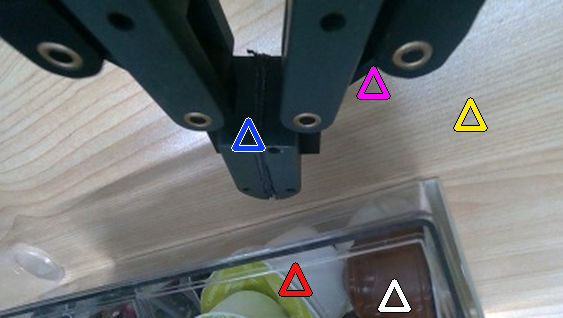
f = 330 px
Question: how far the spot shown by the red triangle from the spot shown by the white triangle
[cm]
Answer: 3.7cm

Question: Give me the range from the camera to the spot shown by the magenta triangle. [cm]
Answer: 15.5cm

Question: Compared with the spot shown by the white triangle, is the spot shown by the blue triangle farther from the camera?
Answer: no

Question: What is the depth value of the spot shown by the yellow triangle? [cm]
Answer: 15.3cm

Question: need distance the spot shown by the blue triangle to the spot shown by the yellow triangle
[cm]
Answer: 11.9cm

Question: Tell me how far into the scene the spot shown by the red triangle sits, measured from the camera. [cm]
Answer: 12.5cm

